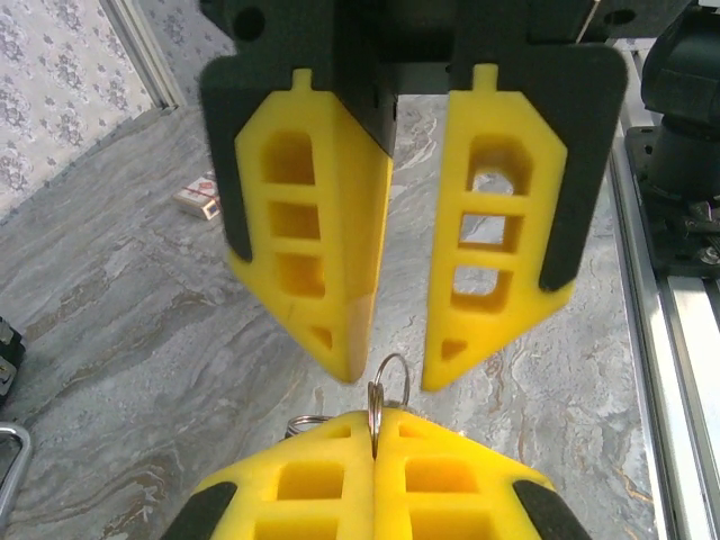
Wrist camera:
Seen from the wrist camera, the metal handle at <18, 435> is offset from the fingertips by 25 cm to the left.
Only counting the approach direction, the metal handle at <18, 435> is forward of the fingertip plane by 16 cm.
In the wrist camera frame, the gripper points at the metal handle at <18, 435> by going down.
